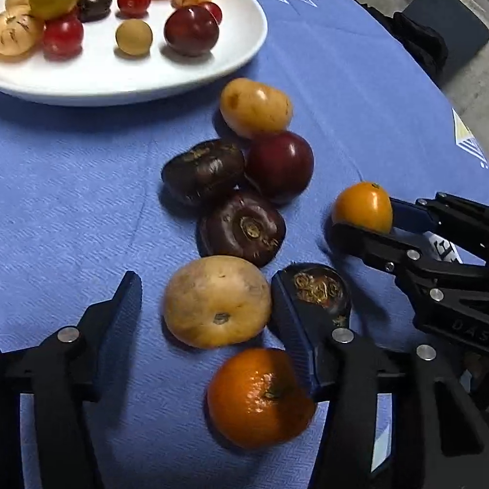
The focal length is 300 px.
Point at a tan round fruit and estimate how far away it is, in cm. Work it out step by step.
Location: (217, 299)
Opposite edges: (163, 311), (269, 290)
Size in the image = √((269 - 163)² + (311 - 290)²) = 108 px
True size ≈ 4.2 cm
Depth = focal length × true size / size in the image = 300 × 4.2 / 108 = 11.7 cm
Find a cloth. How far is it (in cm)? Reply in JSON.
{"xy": [37, 203], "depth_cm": 14.1}
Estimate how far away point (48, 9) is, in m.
0.149
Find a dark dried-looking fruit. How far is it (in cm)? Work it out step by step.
Location: (244, 227)
Opposite edges: (203, 217), (284, 236)
Size in the image = √((284 - 203)² + (236 - 217)²) = 83 px
True size ≈ 4.2 cm
Depth = focal length × true size / size in the image = 300 × 4.2 / 83 = 15.2 cm
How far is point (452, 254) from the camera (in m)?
0.189
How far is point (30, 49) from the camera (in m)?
0.180
